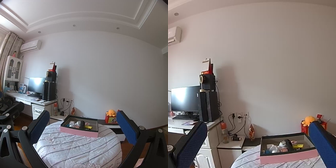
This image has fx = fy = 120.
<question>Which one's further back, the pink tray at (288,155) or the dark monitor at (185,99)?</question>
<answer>dark monitor</answer>
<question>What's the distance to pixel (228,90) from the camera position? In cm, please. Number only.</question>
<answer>170</answer>
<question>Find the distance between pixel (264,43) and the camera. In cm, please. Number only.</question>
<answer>173</answer>
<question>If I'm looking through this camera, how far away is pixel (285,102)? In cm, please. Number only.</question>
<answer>163</answer>
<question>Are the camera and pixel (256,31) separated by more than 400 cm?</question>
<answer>No</answer>
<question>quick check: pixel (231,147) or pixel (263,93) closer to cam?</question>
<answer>pixel (231,147)</answer>
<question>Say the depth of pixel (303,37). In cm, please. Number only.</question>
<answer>170</answer>
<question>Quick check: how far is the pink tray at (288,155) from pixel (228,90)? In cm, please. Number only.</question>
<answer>135</answer>
